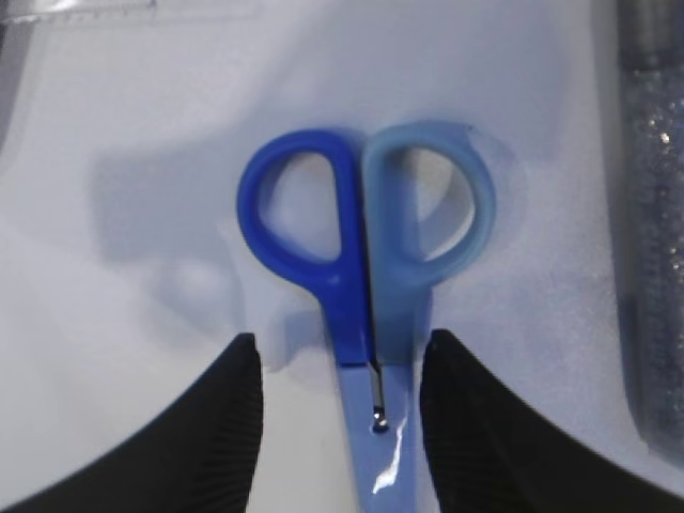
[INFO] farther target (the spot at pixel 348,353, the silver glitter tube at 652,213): The spot at pixel 348,353
